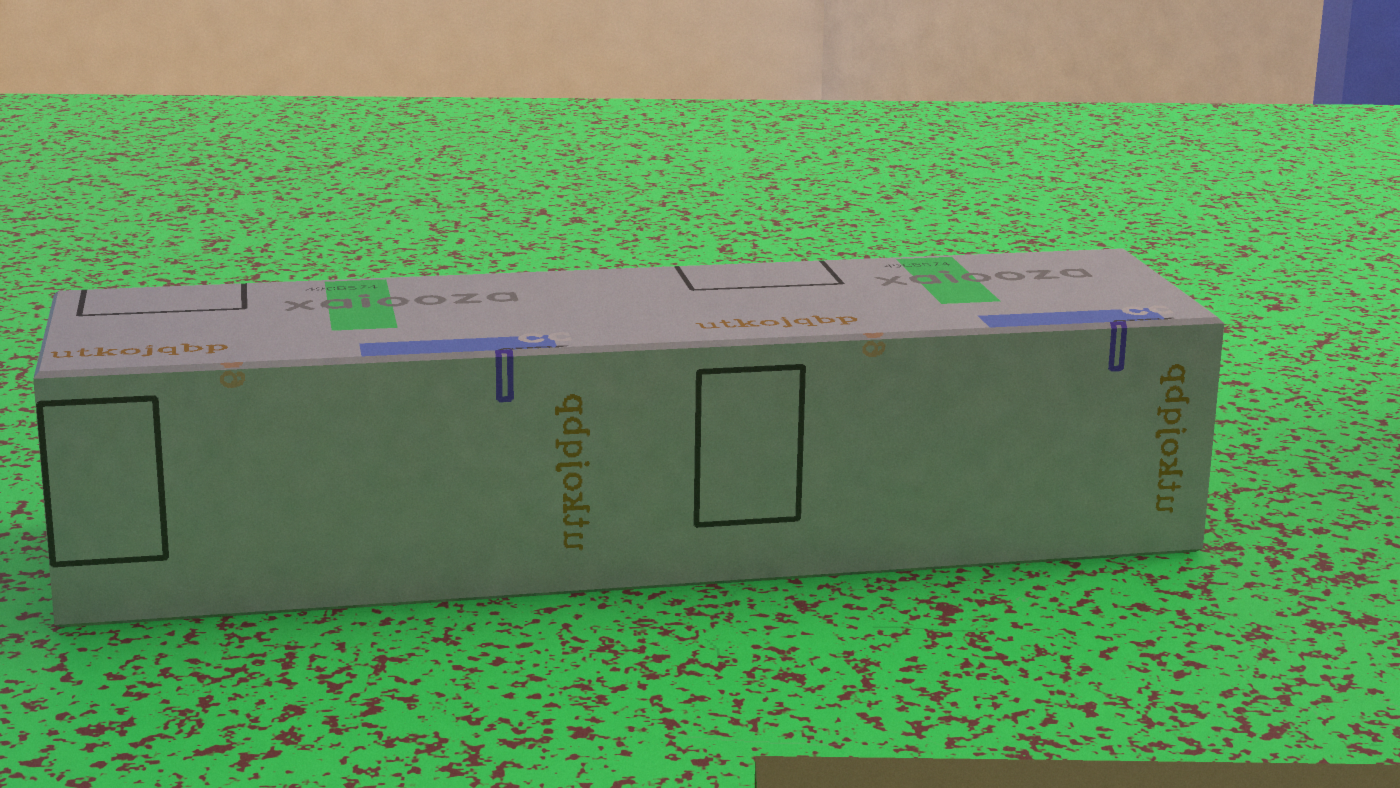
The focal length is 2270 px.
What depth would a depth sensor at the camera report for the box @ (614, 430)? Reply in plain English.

Maybe 33.7 centimeters.

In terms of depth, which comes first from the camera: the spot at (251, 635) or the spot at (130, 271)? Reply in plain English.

The spot at (251, 635), it seems.

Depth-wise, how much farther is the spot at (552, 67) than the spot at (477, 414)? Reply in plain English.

About 392.6 centimeters.

